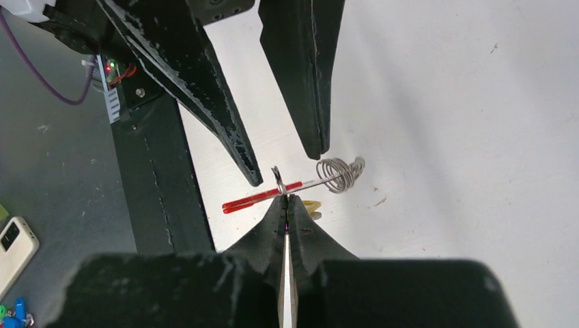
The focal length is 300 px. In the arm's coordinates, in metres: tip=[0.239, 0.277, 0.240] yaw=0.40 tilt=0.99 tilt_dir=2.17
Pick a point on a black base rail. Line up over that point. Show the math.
Black base rail: at (153, 178)
Spot straight below the gripper: (343, 195)
Error right in the image: about -0.288 m
Error up in the image: about 0.025 m
Image right, in the arm's axes = (cos(yaw), sin(yaw)) = (cos(0.40), sin(0.40)) = (0.921, 0.389)
Image up, in the arm's axes = (-sin(yaw), cos(yaw)) = (-0.389, 0.921)
Move = error right * image right + error up * image up = -0.288 * (0.921, 0.389) + 0.025 * (-0.389, 0.921) = (-0.275, -0.089) m
Target = tip + move = (0.239, 0.277) + (-0.275, -0.089) = (-0.036, 0.188) m
Length of the move = sqrt((-0.275)^2 + (-0.089)^2) = 0.289 m
Lined up to begin with (within 0.02 m)? 0.289 >= 0.02, so no
